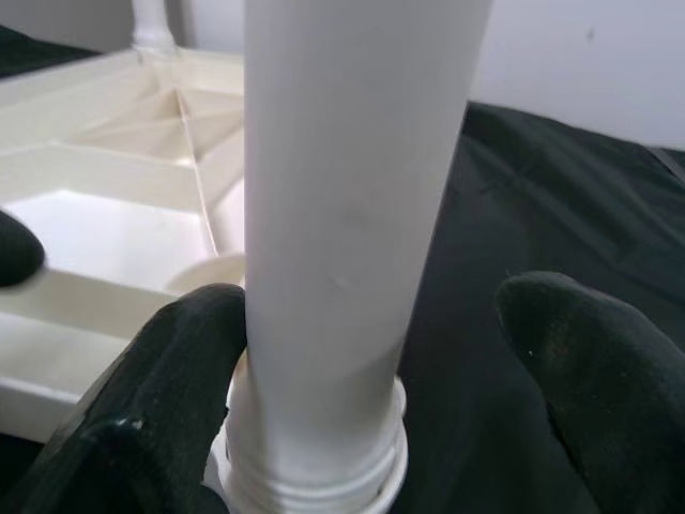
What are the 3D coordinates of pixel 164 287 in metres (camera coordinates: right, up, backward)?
(-0.079, -0.017, -0.193)

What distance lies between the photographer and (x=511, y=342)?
93 millimetres

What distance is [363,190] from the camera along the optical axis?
0.065 metres

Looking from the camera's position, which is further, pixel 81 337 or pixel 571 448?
pixel 81 337

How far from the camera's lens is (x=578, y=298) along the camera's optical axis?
0.080 m

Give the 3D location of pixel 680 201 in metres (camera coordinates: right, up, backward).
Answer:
(0.303, 0.043, -0.383)

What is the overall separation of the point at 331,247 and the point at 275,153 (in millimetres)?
17

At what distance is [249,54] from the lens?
2.44 inches

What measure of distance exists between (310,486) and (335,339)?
0.036m

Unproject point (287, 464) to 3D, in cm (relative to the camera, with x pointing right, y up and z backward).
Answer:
(-1.1, -4.5, -9.0)

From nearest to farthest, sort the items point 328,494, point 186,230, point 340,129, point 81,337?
point 340,129 < point 328,494 < point 81,337 < point 186,230

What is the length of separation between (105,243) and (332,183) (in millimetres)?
203

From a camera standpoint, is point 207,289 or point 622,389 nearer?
point 622,389

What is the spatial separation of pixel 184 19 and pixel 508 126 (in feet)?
1.360

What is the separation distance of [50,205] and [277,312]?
236 mm

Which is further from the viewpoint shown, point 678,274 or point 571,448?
point 678,274

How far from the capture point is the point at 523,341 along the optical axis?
8.8 centimetres

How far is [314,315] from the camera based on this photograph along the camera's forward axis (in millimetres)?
75

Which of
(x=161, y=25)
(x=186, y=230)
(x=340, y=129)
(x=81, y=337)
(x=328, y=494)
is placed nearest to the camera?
(x=340, y=129)

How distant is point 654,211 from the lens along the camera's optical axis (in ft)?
1.153

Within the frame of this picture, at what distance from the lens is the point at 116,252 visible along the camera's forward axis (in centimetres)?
22.1

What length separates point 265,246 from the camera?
0.073m

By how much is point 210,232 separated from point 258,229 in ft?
0.588
